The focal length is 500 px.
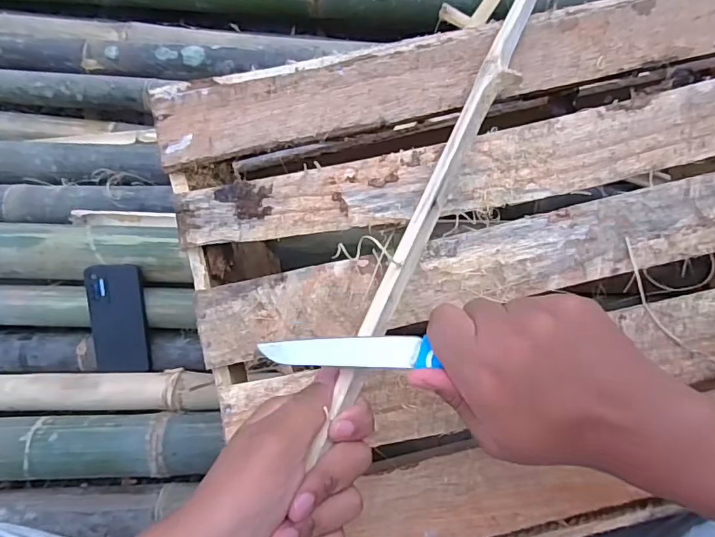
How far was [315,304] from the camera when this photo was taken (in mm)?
357

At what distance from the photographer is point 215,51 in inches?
35.23

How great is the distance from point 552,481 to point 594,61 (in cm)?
30.9

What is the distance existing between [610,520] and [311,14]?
972 mm

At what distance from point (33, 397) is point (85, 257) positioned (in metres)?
0.215

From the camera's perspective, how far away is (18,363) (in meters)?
0.729

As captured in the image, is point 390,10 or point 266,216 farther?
point 390,10

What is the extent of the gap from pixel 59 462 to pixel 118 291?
233mm

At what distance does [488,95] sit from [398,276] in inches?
6.05

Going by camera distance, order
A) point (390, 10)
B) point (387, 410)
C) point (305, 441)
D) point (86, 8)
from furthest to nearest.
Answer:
point (86, 8) > point (390, 10) > point (387, 410) > point (305, 441)

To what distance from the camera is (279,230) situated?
14.44 inches

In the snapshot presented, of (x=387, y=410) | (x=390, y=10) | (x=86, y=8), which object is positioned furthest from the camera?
(x=86, y=8)

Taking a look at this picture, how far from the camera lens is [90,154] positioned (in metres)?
0.801

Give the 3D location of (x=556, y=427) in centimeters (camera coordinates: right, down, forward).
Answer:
(9.8, 7.8, 24.5)

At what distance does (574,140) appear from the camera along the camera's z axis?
1.204ft

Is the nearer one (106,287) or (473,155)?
(473,155)

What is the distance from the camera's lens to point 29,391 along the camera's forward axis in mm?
716

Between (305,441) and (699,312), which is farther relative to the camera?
(699,312)

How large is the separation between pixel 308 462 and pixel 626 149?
1.019ft

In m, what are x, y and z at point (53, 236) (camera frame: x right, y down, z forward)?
(-0.436, -0.047, 0.715)

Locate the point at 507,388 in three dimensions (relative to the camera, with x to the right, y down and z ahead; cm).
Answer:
(7.3, 5.8, 24.1)

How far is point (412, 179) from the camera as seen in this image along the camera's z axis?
0.368 metres

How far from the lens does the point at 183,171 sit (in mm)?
380
